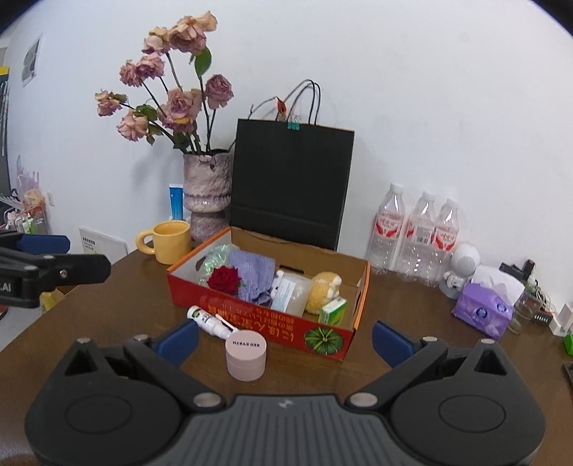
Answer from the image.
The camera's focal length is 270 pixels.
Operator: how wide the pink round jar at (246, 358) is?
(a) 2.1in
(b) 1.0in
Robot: a
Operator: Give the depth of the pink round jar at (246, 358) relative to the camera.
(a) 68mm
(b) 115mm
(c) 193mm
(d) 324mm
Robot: d
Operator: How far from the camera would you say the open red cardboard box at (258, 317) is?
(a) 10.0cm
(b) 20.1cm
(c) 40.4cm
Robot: c
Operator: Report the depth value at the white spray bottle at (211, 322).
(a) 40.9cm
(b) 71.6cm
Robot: a
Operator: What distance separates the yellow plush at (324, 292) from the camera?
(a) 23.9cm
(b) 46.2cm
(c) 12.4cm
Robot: b
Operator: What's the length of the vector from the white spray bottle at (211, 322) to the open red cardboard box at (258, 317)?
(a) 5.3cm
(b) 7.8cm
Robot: b
